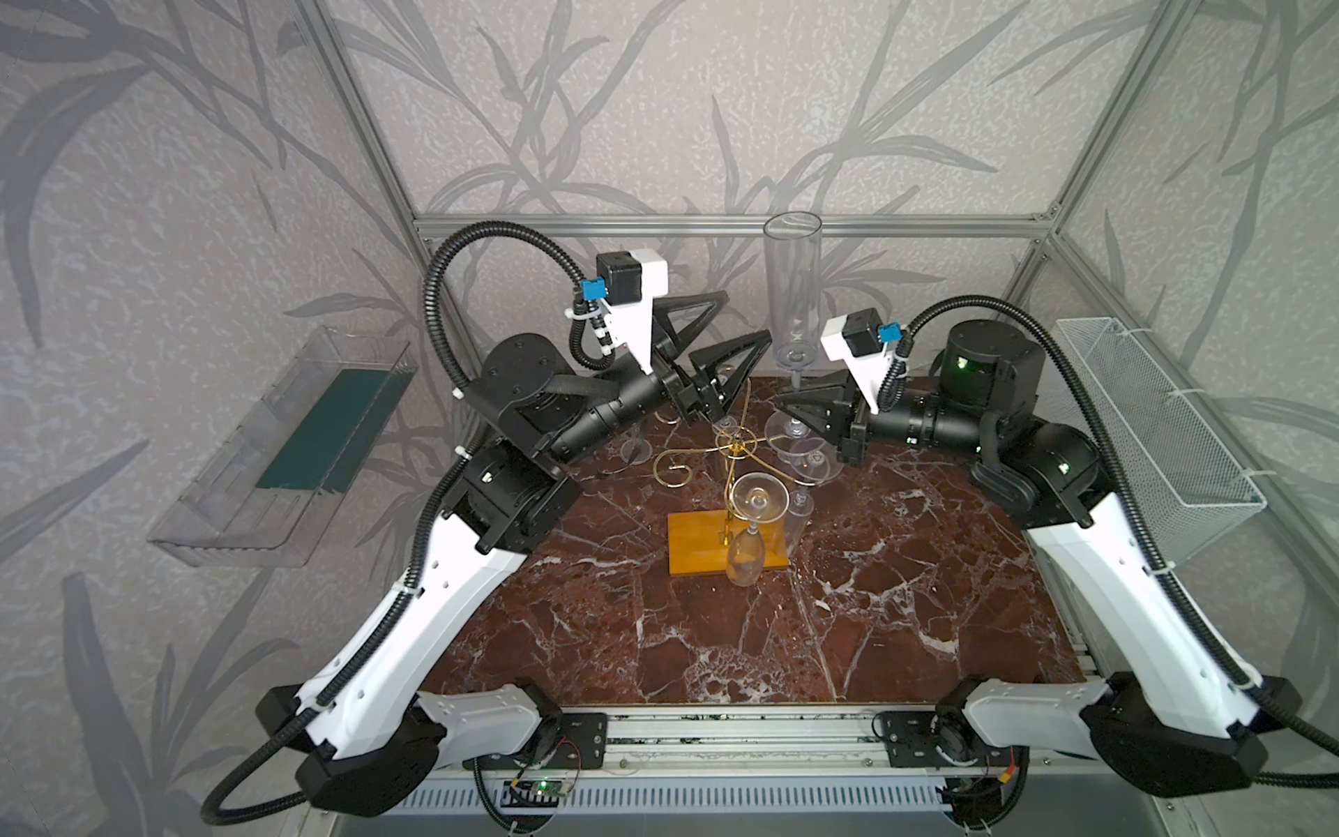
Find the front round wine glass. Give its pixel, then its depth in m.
(757, 498), 0.632 m
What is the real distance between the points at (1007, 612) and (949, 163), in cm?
78.7
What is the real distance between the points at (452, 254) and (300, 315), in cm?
57.2
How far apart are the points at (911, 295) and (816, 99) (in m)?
0.467
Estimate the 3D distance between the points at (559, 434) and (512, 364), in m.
0.077
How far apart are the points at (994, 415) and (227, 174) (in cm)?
87.8
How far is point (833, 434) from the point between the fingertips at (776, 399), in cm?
7.1
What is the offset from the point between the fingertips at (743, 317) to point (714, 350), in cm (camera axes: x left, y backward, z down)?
2.7, 5.6, 3.8
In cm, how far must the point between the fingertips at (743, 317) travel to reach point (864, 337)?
10.8
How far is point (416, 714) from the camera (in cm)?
48.7
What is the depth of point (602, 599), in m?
0.895
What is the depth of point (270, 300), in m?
0.677
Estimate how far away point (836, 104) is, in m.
0.833
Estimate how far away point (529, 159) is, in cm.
89.4
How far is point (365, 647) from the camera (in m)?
0.376
